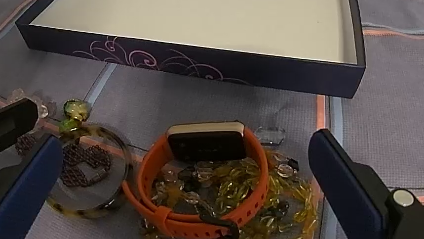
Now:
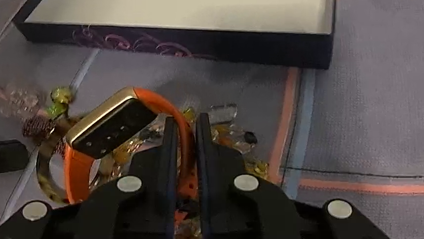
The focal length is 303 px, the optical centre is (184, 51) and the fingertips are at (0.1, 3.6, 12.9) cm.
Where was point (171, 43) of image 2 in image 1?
[206, 65]
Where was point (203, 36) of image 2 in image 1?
[241, 59]
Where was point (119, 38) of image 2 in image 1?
[146, 55]
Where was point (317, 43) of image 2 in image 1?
[349, 74]
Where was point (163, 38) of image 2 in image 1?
[198, 59]
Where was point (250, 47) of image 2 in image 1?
[287, 74]
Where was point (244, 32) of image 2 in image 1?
[283, 58]
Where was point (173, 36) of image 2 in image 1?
[209, 57]
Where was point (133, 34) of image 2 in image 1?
[165, 51]
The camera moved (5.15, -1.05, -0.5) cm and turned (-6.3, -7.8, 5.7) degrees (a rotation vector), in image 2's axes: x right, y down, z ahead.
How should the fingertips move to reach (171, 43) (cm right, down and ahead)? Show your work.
Match in image 1: (206, 65)
Lens distortion: small
Corrected for the turn = (206, 65) rotated by (6.3, 7.8, -5.7) degrees = (248, 27)
Parallax in x = 248 - 171 = 77 px
Pixels from centre = 248 - 184 = 64 px
Depth = (focal length · move right - pixels from centre · move ahead) / parallax = (303 · 5.15 - 64 · (-0.5)) / 77 = (1560.45 - (-32)) / 77 = 1592.45 / 77 = 20.7 cm
Right of the camera = (x - centre x) · depth / focal length = (171 - 184) · 20.7 / 303 = -0.9 cm
Down from the camera = (y - centre y) · depth / focal length = (43 - 51) · 20.7 / 303 = -0.5 cm
Offset = (right, down, depth) - fingertips = (-0.9, -0.5, 20.7) - (0.1, 3.6, 12.9) = (-1.0, -4.1, 7.8) cm
Between the fingers? no
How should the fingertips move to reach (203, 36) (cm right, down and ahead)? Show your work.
Match in image 1: (241, 59)
Lens distortion: small
Corrected for the turn = (241, 59) rotated by (6.3, 7.8, -5.7) degrees = (284, 17)
Parallax in x = 284 - 203 = 81 px
Pixels from centre = 284 - 184 = 100 px
Depth = (focal length · move right - pixels from centre · move ahead) / parallax = (303 · 5.15 - 100 · (-0.5)) / 81 = (1560.45 - (-50)) / 81 = 1610.45 / 81 = 19.9 cm
Right of the camera = (x - centre x) · depth / focal length = (203 - 184) · 19.9 / 303 = 1.2 cm
Down from the camera = (y - centre y) · depth / focal length = (36 - 51) · 19.9 / 303 = -1.0 cm
Offset = (right, down, depth) - fingertips = (1.2, -1.0, 19.9) - (0.1, 3.6, 12.9) = (1.1, -4.6, 7.0) cm
Between the fingers? no
